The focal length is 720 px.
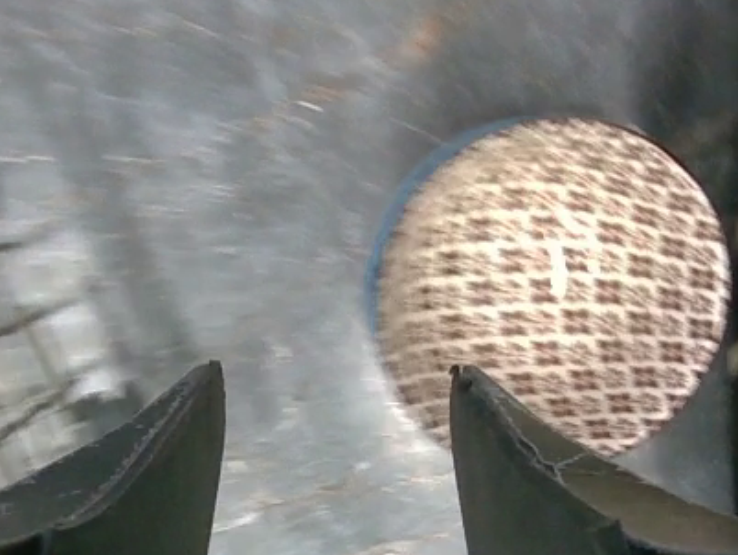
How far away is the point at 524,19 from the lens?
28.9cm

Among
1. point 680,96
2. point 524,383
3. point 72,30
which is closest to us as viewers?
point 524,383

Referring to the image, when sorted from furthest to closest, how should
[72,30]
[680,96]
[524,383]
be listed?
[680,96] > [72,30] > [524,383]

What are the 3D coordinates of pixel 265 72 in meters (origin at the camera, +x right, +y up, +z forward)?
(-0.041, 0.080, 0.284)

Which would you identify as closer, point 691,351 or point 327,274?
point 691,351

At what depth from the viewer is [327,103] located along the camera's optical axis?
287 mm

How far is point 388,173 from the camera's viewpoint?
0.292m

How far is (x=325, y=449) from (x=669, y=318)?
150mm

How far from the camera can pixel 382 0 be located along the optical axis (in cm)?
28.4

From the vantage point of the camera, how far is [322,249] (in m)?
0.293

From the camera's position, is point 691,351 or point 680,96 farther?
point 680,96

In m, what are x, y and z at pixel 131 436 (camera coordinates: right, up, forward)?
(-0.034, -0.023, 0.100)

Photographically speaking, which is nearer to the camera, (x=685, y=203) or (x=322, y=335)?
(x=685, y=203)

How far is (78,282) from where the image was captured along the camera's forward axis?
0.942 ft

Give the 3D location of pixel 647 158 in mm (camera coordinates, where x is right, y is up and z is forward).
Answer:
(82, 35, 216)

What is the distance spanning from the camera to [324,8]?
283mm

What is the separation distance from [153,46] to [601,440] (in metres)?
0.217

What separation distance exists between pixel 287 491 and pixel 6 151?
0.180 m

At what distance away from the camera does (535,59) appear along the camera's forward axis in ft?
0.956

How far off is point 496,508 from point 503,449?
1.1 centimetres

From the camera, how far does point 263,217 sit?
0.290 metres

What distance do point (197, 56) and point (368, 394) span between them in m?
0.152

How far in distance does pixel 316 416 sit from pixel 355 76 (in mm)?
140
